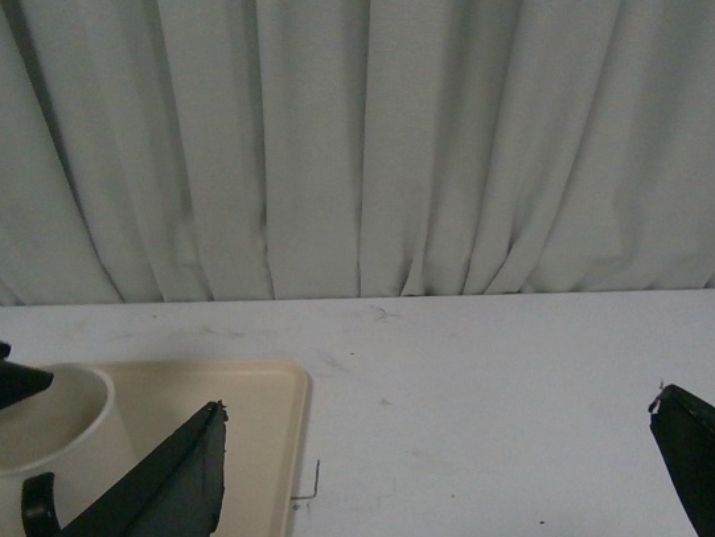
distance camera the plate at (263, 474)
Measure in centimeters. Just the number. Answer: 40.7
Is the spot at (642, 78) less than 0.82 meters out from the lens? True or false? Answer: true
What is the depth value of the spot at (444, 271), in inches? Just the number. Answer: 24.0
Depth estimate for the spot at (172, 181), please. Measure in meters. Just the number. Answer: 0.533
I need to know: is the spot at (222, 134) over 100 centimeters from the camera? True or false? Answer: false
